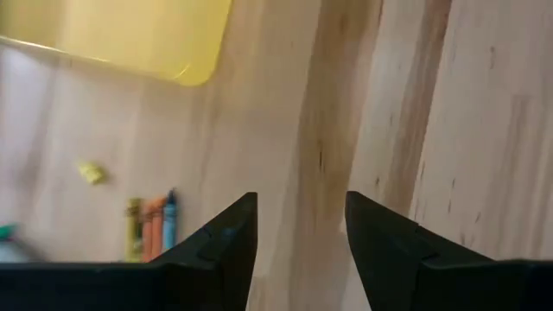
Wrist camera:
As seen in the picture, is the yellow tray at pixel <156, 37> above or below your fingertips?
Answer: In the picture, the yellow tray at pixel <156, 37> is above the fingertips.
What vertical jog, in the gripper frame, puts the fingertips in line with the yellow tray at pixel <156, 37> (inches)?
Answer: Move 2.8 in up.
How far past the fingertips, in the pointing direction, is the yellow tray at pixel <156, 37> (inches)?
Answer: 5.9 in forward.
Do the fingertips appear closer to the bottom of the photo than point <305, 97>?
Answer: Yes.
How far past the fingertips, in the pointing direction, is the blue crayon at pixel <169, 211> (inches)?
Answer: 3.9 in forward.
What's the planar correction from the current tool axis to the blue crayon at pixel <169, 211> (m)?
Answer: It's 0.097 m to the left and 0.061 m down in the gripper's frame.
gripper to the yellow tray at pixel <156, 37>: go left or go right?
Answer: Pretty sure it's left.
